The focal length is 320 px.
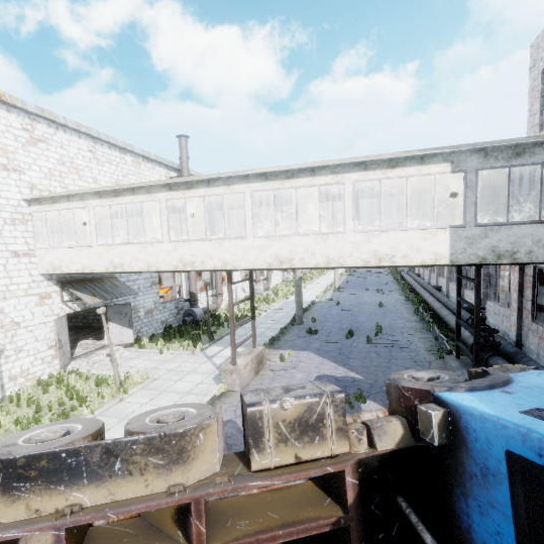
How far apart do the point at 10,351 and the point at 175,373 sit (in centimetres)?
618

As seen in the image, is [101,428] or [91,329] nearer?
[101,428]

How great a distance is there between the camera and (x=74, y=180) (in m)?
15.4

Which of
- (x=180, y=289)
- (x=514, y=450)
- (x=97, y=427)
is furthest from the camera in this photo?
(x=180, y=289)

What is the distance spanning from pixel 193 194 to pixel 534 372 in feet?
33.3

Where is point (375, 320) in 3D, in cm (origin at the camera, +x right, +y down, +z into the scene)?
(713, 333, 2186)

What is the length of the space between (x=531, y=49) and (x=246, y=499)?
57.4 ft

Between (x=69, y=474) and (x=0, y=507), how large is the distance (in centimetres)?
74

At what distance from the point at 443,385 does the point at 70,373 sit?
48.6ft

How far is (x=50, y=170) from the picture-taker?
47.1 feet

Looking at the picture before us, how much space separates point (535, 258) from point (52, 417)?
15.0m

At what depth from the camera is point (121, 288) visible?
16582mm

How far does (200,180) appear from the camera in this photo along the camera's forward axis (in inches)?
435

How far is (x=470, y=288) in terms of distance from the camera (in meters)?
21.4

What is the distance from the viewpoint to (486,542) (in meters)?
3.67

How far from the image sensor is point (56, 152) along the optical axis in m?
14.6

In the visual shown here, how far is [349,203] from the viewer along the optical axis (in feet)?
31.7

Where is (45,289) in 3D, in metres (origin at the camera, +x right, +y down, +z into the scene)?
(-9.64, 0.75, 13.92)

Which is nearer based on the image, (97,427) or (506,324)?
(97,427)

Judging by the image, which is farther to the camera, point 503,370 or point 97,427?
point 503,370

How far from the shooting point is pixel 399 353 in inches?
589

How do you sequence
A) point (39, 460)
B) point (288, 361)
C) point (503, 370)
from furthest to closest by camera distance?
point (288, 361) → point (503, 370) → point (39, 460)

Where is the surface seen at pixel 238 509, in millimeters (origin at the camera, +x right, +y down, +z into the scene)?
(-461, 3313, 4396)
